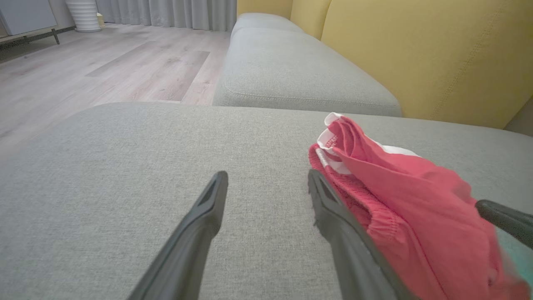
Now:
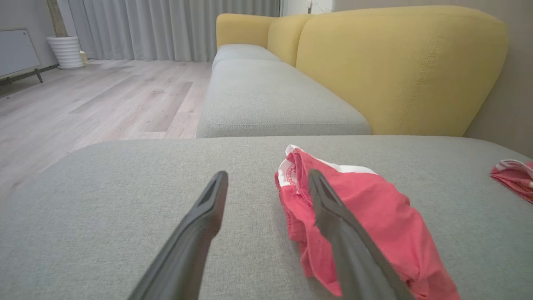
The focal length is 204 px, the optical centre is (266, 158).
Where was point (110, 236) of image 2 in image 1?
[115, 203]
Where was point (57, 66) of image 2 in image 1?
[74, 27]
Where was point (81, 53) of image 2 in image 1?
[98, 16]
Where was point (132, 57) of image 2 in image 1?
[149, 23]
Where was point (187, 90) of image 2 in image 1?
[203, 60]
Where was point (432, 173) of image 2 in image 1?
[481, 165]
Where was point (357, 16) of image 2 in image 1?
out of view
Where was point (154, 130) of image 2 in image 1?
[168, 99]
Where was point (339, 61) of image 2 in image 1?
[373, 35]
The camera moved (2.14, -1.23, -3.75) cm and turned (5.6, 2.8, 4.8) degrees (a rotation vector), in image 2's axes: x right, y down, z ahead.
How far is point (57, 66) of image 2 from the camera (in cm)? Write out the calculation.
Match in image 1: (74, 27)
Lens distortion: too large to triangulate
Depth ≈ 246.3 cm
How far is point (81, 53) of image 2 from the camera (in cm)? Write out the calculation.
Match in image 1: (98, 16)
Lens distortion: too large to triangulate
Depth ≈ 260.4 cm
